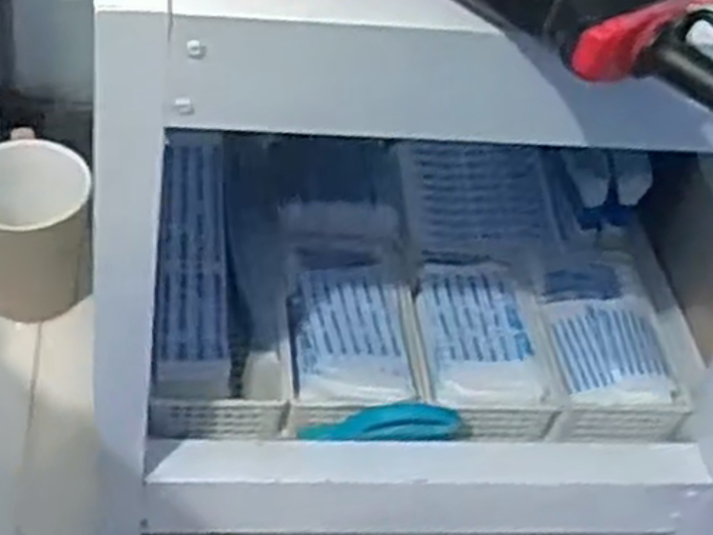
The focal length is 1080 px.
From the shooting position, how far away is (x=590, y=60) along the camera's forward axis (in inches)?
12.88

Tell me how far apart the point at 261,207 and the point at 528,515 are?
0.238m

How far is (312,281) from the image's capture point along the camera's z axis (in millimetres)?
637

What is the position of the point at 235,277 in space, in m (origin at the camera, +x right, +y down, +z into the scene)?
(-0.072, 0.006, 0.637)

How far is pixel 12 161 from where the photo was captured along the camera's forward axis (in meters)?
0.661

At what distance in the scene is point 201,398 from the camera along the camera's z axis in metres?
0.576

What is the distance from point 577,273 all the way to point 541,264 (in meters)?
0.022

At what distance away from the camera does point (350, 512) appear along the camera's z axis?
58.9cm

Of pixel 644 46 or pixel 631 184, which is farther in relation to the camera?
pixel 631 184

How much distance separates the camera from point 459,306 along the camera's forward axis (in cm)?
64.8

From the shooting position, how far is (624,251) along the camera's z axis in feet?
2.302

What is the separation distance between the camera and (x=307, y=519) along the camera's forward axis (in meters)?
0.581

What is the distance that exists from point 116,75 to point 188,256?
11.23 inches

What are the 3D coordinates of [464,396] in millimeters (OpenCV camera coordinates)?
(58, 70, 609)

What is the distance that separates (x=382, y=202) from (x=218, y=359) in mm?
163

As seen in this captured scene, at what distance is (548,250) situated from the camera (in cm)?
68.7

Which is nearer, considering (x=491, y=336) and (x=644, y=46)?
(x=644, y=46)

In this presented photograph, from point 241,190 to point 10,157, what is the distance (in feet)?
0.484

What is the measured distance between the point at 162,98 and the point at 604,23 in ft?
0.496

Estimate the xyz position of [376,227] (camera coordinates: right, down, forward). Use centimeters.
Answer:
(1.2, -2.6, 67.7)
